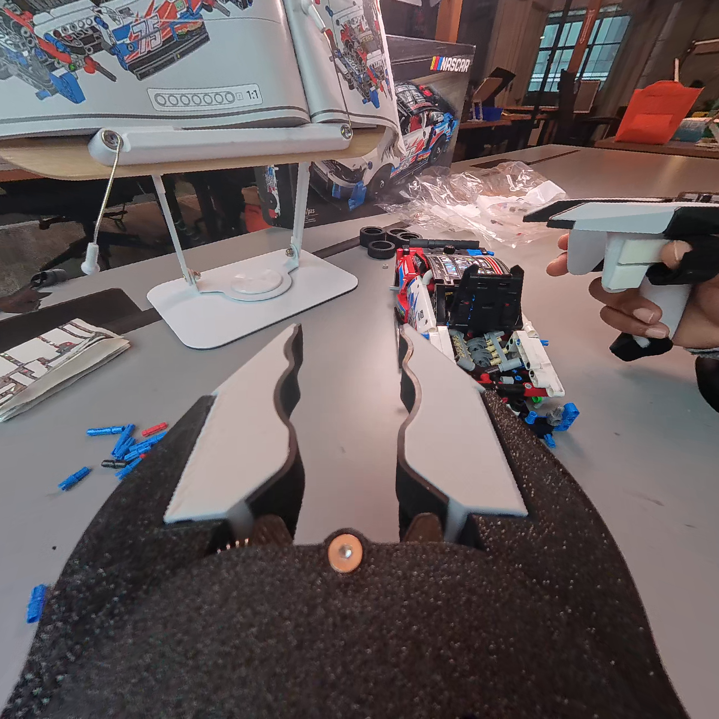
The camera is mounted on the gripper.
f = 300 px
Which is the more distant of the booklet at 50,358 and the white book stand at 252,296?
the white book stand
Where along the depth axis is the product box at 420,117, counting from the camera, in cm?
about 56.1 cm
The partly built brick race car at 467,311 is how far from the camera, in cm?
about 24.1 cm
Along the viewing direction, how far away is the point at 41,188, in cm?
about 127.1 cm
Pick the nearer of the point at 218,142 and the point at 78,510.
the point at 78,510
